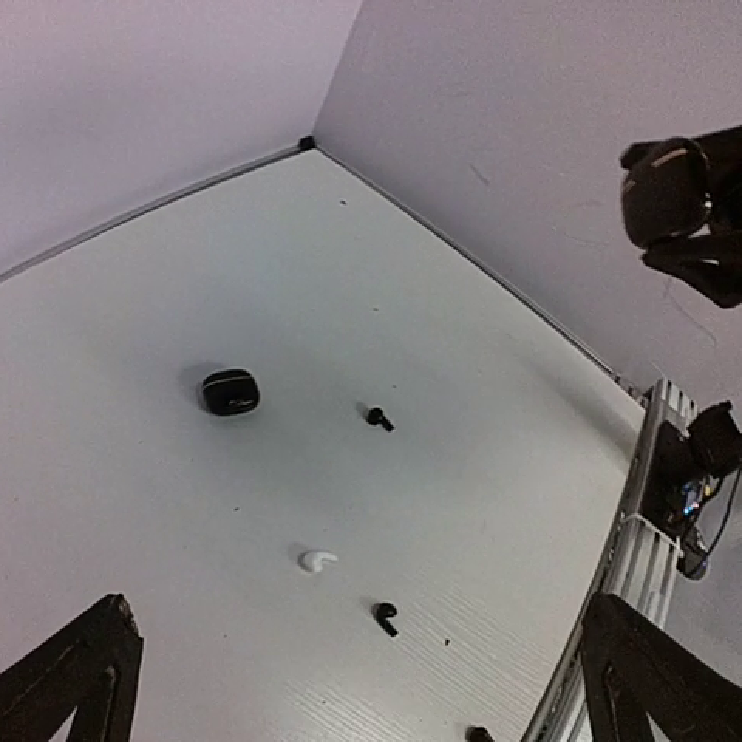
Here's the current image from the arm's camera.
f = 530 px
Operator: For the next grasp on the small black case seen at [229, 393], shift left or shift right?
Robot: left
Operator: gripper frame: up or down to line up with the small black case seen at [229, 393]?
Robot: down
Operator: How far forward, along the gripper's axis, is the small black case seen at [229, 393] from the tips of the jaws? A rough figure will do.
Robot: 37 centimetres
